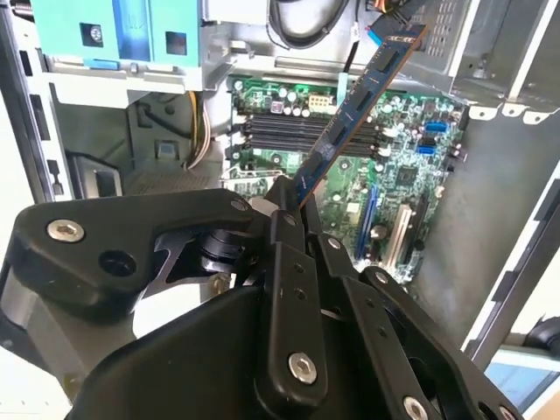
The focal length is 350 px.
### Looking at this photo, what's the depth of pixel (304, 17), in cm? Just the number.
32.1

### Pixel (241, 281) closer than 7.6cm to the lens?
no

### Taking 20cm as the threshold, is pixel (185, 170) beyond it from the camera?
yes

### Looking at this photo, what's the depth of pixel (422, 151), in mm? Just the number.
363

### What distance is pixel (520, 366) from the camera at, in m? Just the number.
0.518

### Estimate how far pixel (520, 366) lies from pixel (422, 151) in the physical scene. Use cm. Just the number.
39.9

